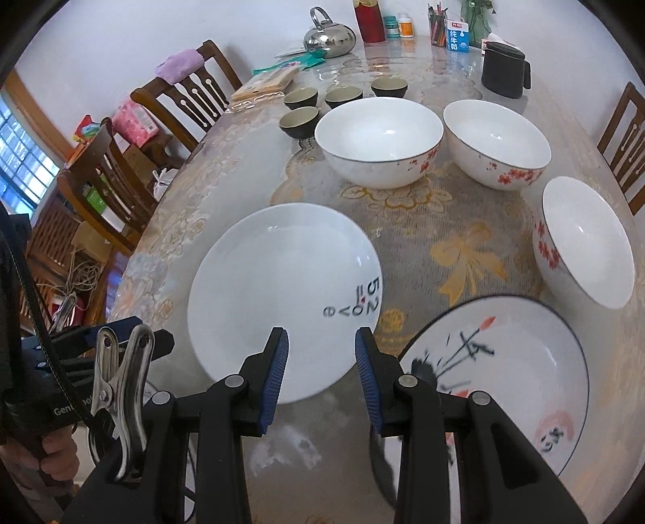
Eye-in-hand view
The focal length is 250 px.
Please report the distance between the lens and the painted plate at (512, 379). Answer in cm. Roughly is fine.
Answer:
It's about 13 cm away.
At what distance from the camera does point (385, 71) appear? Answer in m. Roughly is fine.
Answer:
It's 0.39 m away.
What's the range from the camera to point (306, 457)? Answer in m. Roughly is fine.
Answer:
0.16 m from the camera.
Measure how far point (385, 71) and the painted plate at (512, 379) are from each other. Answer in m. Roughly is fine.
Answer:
0.57 m
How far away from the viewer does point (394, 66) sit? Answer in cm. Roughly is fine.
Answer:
Around 40 cm.
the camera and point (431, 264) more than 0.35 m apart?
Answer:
No
